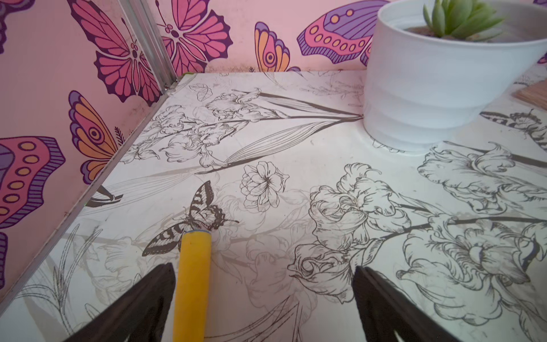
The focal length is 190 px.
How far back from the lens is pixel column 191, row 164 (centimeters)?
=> 24.8 centimeters
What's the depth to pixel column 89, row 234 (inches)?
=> 7.8 inches
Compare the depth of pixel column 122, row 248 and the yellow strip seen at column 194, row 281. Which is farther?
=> Pixel column 122, row 248
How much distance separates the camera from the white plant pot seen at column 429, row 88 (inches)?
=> 6.4 inches
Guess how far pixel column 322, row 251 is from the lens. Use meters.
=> 0.169 meters
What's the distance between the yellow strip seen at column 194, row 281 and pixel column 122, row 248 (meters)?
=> 0.094 meters
